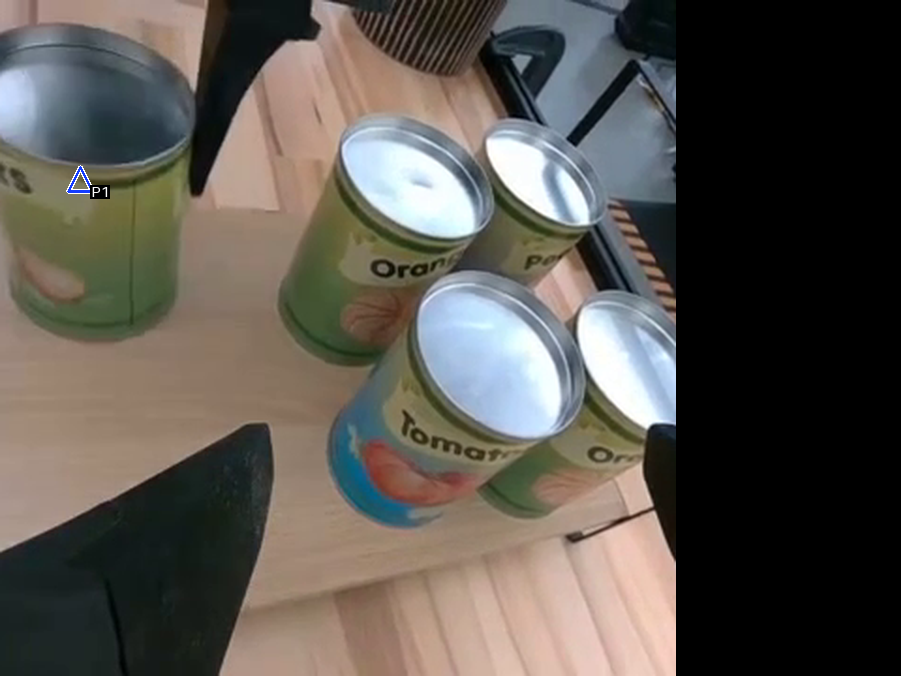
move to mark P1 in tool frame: Left 4.4 inches, up 1.5 inches, forward 3.7 inches.
